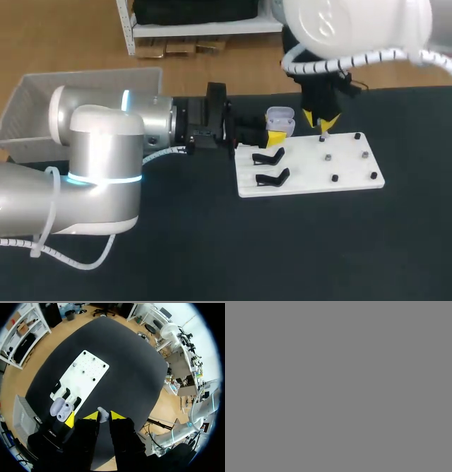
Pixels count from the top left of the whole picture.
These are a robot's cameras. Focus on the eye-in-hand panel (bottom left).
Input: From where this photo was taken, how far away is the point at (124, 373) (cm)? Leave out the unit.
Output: 36.5
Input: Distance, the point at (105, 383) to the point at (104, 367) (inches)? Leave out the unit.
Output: 3.1
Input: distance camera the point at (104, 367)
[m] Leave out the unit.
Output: 0.344
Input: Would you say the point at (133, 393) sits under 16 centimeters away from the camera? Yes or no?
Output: No.
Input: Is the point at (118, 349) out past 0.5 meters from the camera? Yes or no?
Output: No.
